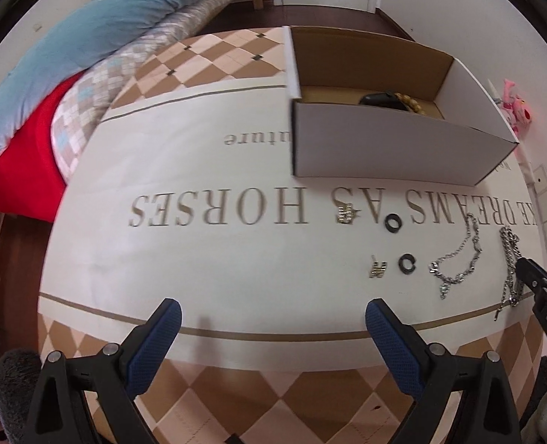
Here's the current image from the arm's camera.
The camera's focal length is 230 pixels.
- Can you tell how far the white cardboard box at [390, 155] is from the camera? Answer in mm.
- Around 137 mm
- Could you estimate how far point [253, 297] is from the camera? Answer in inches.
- Around 5.5 in
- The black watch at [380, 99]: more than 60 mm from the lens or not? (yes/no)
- Yes
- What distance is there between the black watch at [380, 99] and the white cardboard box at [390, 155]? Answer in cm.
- Around 6.0 cm
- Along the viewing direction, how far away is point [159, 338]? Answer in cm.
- Around 8.2 cm
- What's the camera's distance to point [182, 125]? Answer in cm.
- Around 20.4 cm
